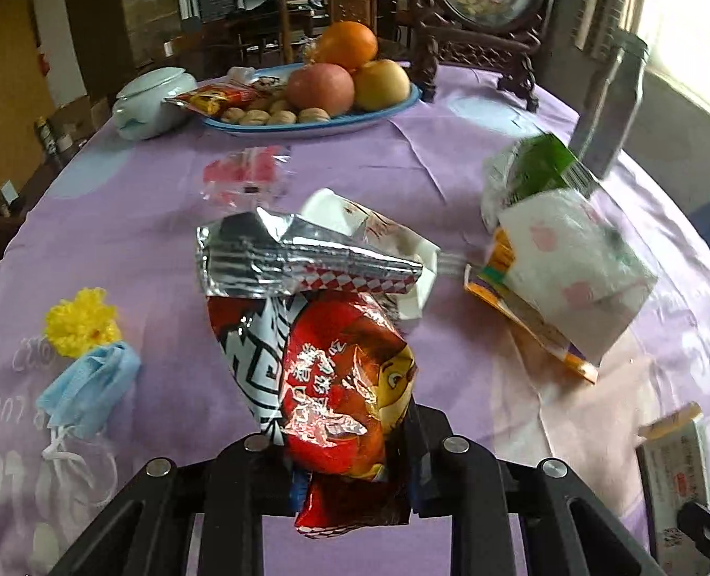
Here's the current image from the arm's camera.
How far is the pale lidded jar seen at (151,100) from me, looking through this camera? In inches, please.
Around 13 inches.
how far away is the silver foil wrapper seen at (298,257) from the camera in this shot
In inches, please.
Around 3 inches.
Which is closer: the apple seen at (319,88), the purple tablecloth seen at (154,236)?
It looks like the purple tablecloth is nearer.
does the yellow knitted flower seen at (82,326) sit closer to the lens than the blue fruit plate seen at (314,129) does
(Y/N)
Y
